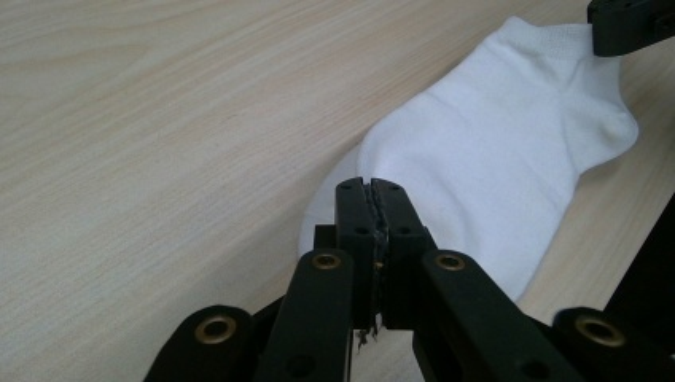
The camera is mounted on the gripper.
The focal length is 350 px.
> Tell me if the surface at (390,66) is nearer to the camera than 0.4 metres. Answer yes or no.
yes
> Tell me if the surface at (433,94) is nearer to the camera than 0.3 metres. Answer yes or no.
yes
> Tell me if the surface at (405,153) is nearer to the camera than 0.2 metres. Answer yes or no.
yes
